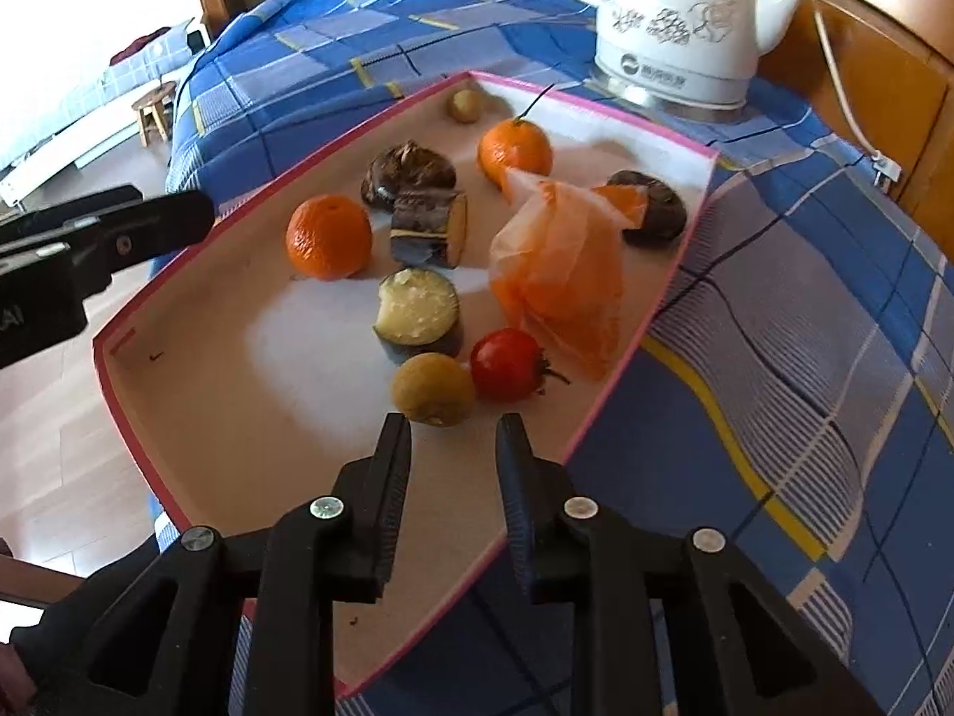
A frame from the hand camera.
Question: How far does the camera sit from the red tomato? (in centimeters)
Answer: 14

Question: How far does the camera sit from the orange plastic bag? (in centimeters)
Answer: 14

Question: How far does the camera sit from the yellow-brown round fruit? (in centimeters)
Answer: 14

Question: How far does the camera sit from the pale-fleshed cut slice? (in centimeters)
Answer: 15

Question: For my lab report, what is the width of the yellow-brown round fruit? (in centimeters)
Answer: 3

